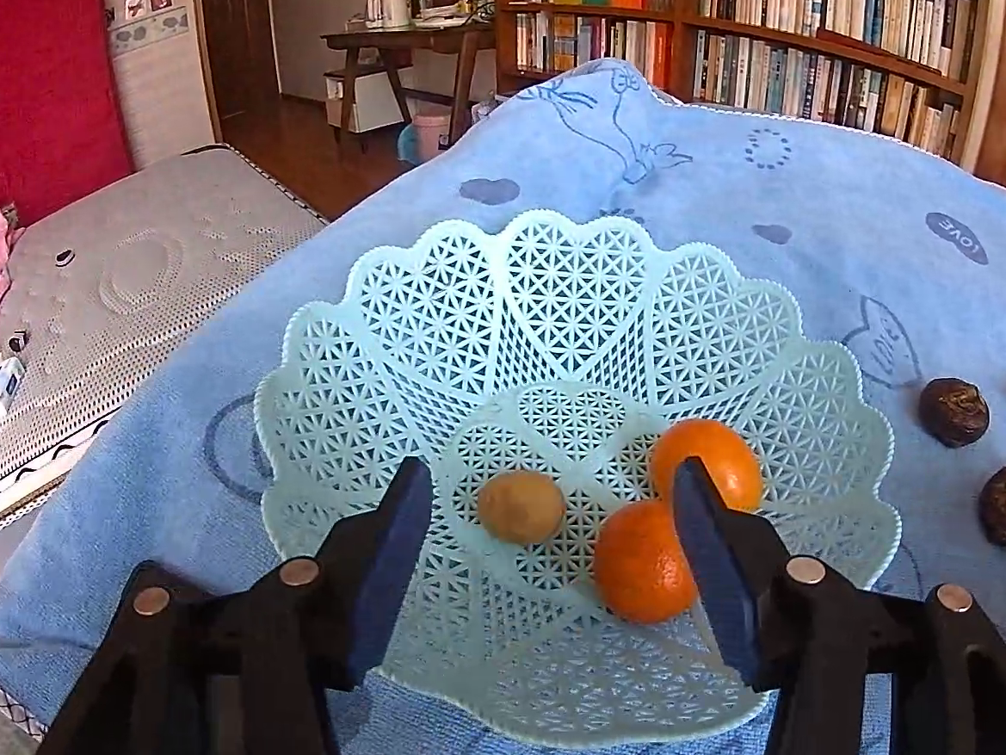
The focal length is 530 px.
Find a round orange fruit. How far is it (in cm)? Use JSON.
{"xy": [641, 574], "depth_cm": 14.0}
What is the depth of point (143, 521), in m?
0.140
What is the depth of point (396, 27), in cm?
202.7
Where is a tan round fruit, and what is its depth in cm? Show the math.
Pixel: (521, 504)
Edges: (477, 506), (564, 506)
Size in pixels = 564 - 477 = 87 px
Real size ≈ 3.0 cm
Depth = focal length * real size / size in pixels = 530 * 3.0 / 87 = 18.3 cm
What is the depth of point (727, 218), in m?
0.367
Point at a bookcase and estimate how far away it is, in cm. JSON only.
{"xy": [818, 30], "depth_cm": 105.0}
